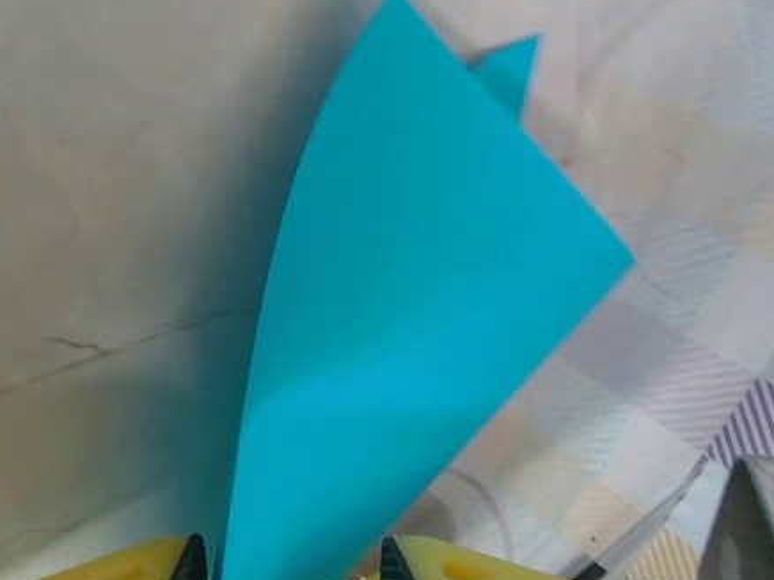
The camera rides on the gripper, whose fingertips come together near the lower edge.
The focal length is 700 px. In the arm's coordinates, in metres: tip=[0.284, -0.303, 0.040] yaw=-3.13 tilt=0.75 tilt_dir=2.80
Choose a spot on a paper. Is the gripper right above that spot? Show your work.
Paper: pixel (421, 288)
Spot straight below the gripper: (193, 467)
Gap right in the picture ≈ 0.039 m
Gap up in the picture ≈ 0.020 m
Picture right, in the arm's axes = (cos(yaw), sin(yaw)) = (cos(-3.13), sin(-3.13)) = (-1.000, -0.012)
Picture up, in the arm's axes = (-sin(yaw), cos(yaw)) = (0.012, -1.000)
Move = gap right × picture right + gap up × picture up = 0.039 × (-1.000, -0.012) + 0.020 × (0.012, -1.000) = (-0.039, -0.020) m
Target = tip + move = (0.284, -0.303) + (-0.039, -0.020) = (0.245, -0.323) m
Distance to move = √((-0.039)² + (-0.020)²) = 0.044 m
Lined up (within 0.02 m)? 0.044 ≥ 0.02, so no
